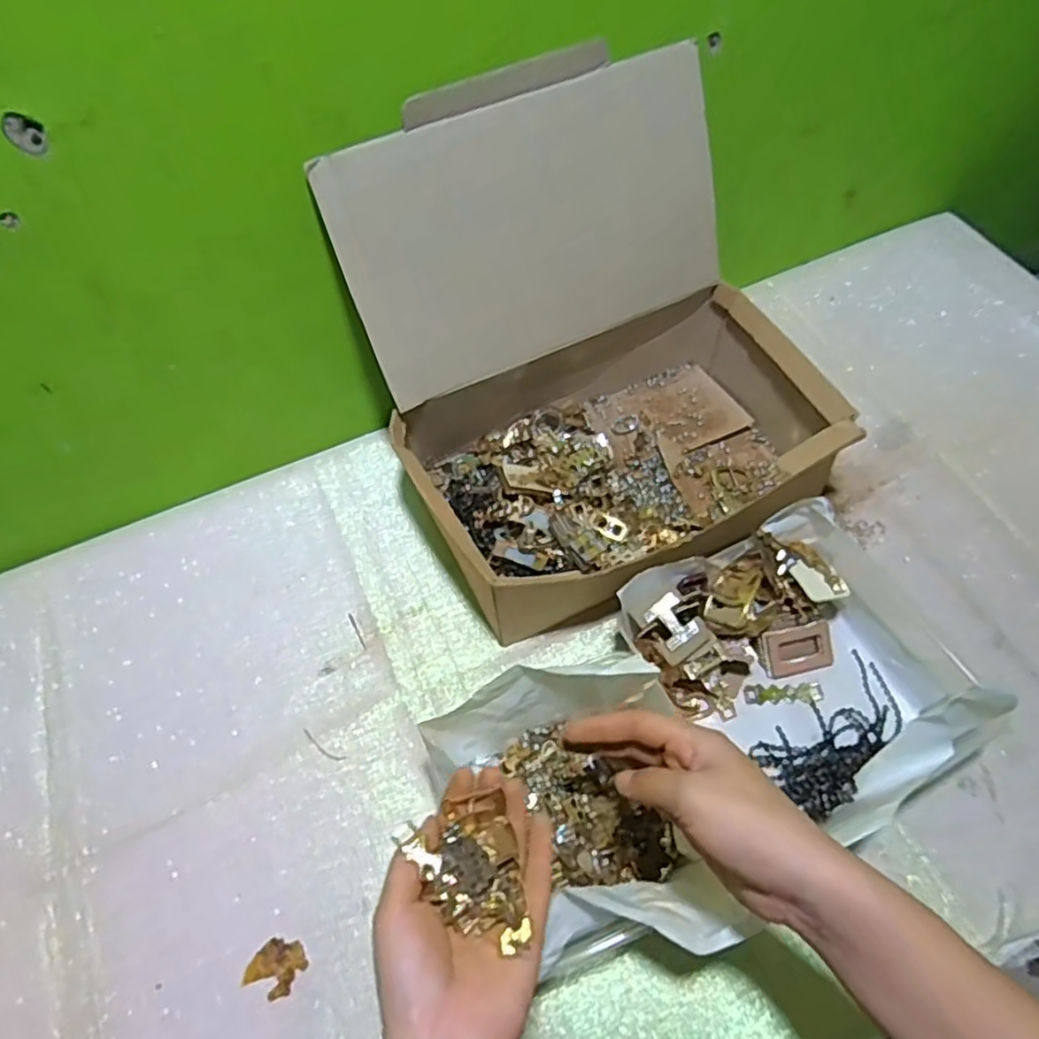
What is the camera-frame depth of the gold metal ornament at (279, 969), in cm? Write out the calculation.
Edges: (303, 946), (267, 999)
Actual size across the view ≈ 4.3 cm
Size in the image = √((303 - 267)² + (999 - 946)²) = 64 px
Focal length ≈ 700 px
Depth = focal length · actual size / size in the image = 700 · 4.3 / 64 = 47.0 cm
